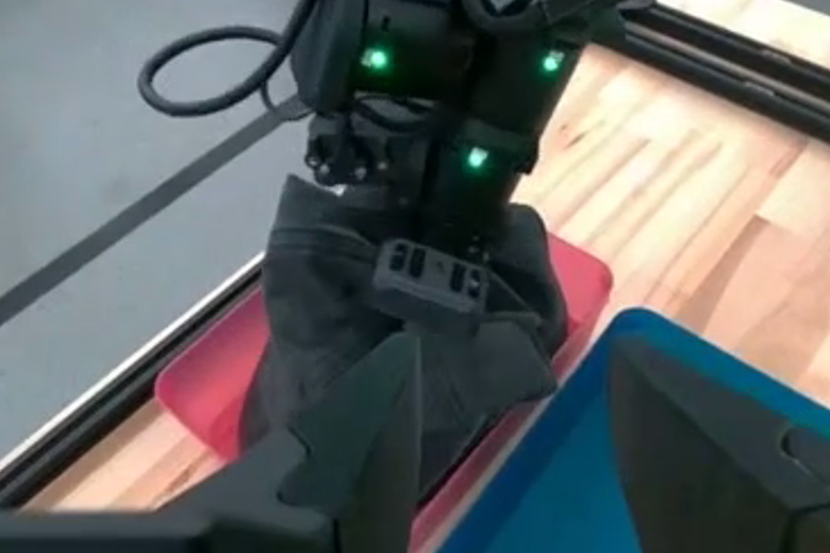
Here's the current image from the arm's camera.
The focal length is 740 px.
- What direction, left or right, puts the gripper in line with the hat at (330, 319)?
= left
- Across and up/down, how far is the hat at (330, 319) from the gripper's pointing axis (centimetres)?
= 7.8 left; 12.6 down
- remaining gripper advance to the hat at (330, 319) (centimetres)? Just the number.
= 28.0
